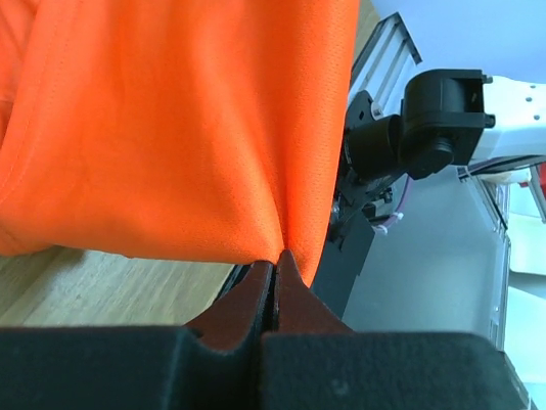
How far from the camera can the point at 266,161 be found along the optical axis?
0.143 meters

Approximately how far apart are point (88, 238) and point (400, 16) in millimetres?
619

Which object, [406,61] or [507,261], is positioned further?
[507,261]

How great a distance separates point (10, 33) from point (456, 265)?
0.635 m

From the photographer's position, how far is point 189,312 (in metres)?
0.278

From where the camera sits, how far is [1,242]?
7.82 inches

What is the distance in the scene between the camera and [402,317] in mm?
485

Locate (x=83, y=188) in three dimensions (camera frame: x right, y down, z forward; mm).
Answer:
(-83, -7, 178)

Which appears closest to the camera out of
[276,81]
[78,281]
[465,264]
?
[276,81]

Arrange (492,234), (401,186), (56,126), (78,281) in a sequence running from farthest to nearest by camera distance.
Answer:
(492,234)
(401,186)
(78,281)
(56,126)

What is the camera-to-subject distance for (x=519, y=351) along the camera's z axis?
1414mm

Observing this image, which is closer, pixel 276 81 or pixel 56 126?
pixel 276 81

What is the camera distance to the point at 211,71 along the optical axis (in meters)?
0.157

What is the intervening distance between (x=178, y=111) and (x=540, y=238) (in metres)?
2.407

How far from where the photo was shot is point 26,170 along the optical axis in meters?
0.194

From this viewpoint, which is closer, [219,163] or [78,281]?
[219,163]

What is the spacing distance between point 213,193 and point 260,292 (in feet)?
0.178

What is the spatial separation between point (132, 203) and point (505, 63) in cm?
65.9

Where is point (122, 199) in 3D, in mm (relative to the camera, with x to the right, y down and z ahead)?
(-62, -2, 167)

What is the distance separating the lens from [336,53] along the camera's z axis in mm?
135

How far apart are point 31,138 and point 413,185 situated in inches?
19.33

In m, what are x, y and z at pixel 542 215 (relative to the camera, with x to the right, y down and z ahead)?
(0.863, 0.033, 1.229)

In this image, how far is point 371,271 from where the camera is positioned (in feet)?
1.485
